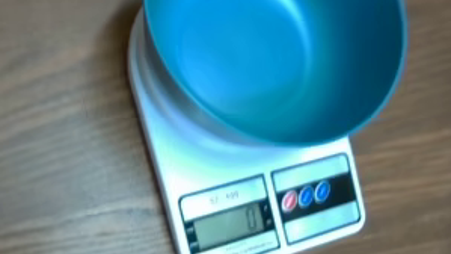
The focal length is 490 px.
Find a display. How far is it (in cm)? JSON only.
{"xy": [230, 226], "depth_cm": 34.5}
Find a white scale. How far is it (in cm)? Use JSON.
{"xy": [263, 201], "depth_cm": 35.3}
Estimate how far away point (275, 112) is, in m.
0.34
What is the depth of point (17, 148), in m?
0.33
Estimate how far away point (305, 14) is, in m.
0.35
